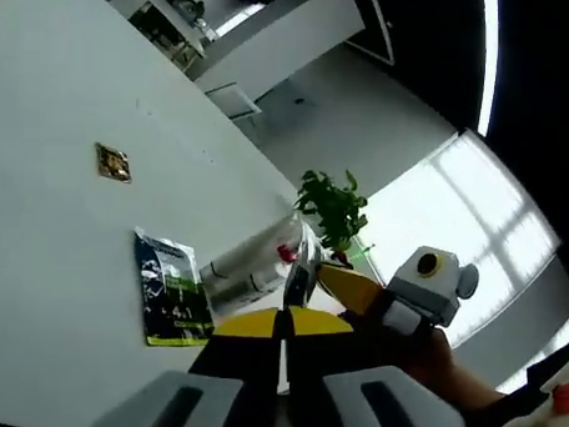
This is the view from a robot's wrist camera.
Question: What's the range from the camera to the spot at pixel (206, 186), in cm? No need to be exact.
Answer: 60

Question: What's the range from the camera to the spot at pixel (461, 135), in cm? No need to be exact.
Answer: 239

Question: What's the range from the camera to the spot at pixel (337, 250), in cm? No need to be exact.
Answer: 120

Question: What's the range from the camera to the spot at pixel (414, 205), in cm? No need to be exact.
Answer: 245

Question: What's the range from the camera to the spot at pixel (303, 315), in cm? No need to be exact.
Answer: 10

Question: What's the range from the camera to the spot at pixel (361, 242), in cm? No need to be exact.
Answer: 258

